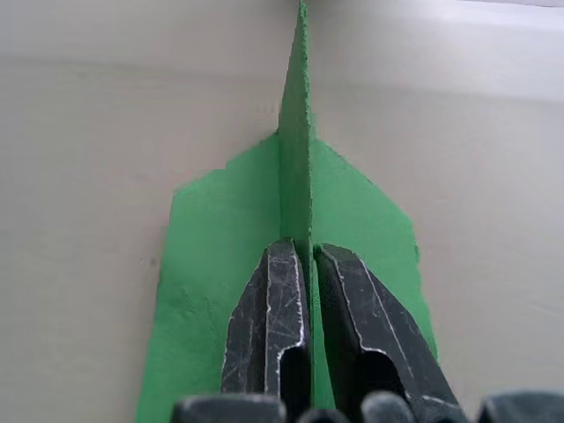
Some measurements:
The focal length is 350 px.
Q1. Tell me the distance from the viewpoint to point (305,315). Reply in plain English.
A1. Along the camera's viewing axis, point (305,315) is 0.061 m out.

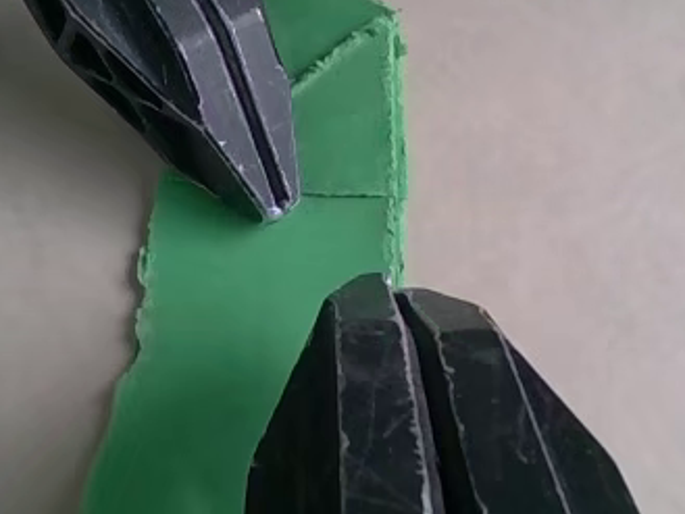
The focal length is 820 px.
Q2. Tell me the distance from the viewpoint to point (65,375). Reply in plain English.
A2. Along the camera's viewing axis, point (65,375) is 0.112 m out.

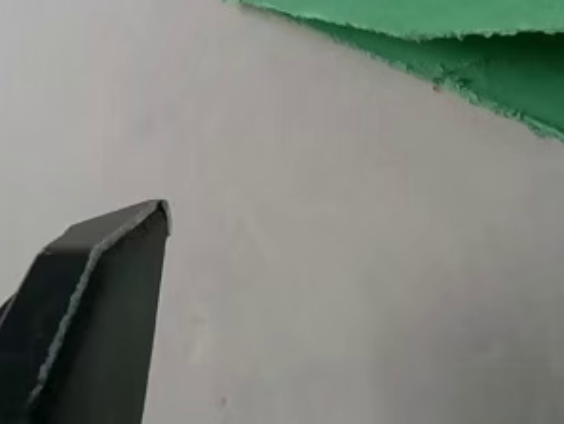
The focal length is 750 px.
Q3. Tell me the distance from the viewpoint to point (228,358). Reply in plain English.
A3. Along the camera's viewing axis, point (228,358) is 0.137 m out.

